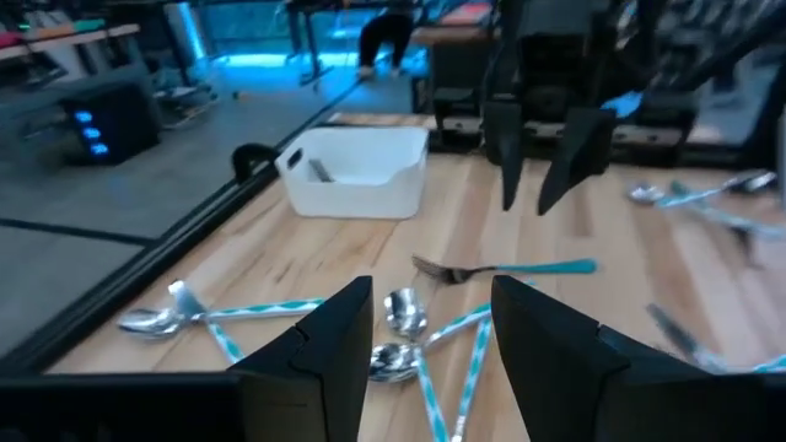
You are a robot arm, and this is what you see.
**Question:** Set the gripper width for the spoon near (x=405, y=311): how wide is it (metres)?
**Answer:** 0.038 m

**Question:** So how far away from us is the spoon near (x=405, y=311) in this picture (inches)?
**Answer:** 14.8 in

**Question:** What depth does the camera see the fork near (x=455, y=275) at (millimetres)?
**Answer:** 438 mm

